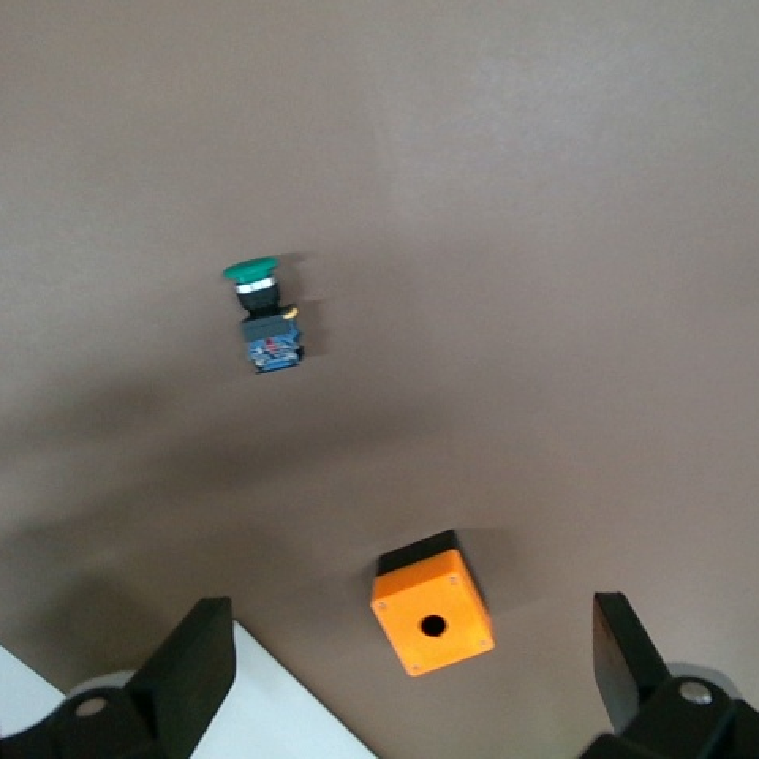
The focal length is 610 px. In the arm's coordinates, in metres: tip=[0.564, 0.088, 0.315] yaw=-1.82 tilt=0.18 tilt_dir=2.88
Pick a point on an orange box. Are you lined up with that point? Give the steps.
Orange box: at (432, 603)
Spot straight below the gripper: (436, 340)
Gap right in the image ≈ -0.005 m
Gap up in the image ≈ -0.190 m
Image right, in the arm's axes = (cos(yaw), sin(yaw)) = (cos(-1.82), sin(-1.82)) = (-0.247, -0.969)
Image up, in the arm's axes = (-sin(yaw), cos(yaw)) = (0.969, -0.247)
Move = gap right × image right + gap up × image up = -0.005 × (-0.247, -0.969) + (-0.190) × (0.969, -0.247) = (-0.183, 0.052) m
New position = tip + move = (0.564, 0.088) + (-0.183, 0.052) = (0.381, 0.140) m
Distance to move = √((-0.183)² + 0.052²) = 0.190 m
Lined up (within 0.02 m)? 0.190 ≥ 0.02, so no
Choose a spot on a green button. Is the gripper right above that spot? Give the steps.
Green button: at (266, 315)
Spot straight below the gripper: (436, 340)
Gap right in the image ≈ -0.119 m
Gap up in the image ≈ 0.026 m
Image right, in the arm's axes = (cos(yaw), sin(yaw)) = (cos(-1.82), sin(-1.82)) = (-0.247, -0.969)
Image up, in the arm's axes = (-sin(yaw), cos(yaw)) = (0.969, -0.247)
Move = gap right × image right + gap up × image up = -0.119 × (-0.247, -0.969) + 0.026 × (0.969, -0.247) = (0.055, 0.109) m
New position = tip + move = (0.564, 0.088) + (0.055, 0.109) = (0.619, 0.197) m
Distance to move = √(0.055² + 0.109²) = 0.122 m
Lined up (within 0.02 m)? 0.122 ≥ 0.02, so no
